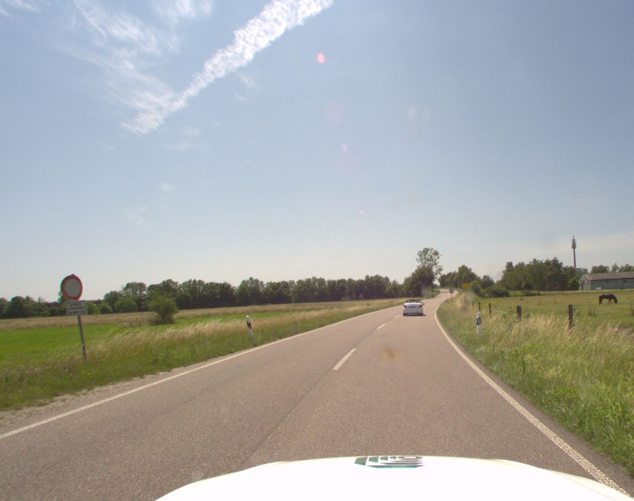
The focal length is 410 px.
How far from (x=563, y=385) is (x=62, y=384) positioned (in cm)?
889

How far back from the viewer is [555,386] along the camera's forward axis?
5.19m

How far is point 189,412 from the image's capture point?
5.94 metres

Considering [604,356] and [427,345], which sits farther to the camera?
[427,345]

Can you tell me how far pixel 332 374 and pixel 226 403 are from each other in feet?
8.75

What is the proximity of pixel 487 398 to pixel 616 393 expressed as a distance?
1763mm

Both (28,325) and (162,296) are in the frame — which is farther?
(28,325)

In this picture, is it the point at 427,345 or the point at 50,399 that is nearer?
the point at 50,399

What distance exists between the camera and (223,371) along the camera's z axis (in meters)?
9.33

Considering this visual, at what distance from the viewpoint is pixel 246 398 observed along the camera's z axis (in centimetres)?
658

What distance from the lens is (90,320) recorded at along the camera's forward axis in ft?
259

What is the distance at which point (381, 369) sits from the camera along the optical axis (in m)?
8.70

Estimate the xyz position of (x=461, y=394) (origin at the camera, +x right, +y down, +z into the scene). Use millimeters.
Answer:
(2351, 2287, 6223)

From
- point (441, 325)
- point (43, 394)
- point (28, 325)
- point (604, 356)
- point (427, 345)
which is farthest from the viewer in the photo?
point (28, 325)

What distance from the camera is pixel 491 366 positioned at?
8.37 metres

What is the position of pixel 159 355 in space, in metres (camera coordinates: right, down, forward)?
(-3.88, 2.66, 11.01)

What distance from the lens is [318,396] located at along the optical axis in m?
6.47

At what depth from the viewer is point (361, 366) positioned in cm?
930

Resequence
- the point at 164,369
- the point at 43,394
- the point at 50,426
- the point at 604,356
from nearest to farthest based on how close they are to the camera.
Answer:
the point at 50,426, the point at 604,356, the point at 43,394, the point at 164,369

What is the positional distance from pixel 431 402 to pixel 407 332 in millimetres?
11953

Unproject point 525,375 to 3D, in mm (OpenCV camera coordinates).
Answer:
(3677, 2149, 6633)

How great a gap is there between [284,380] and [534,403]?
14.8 feet

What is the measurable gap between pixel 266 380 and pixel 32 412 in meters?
3.49
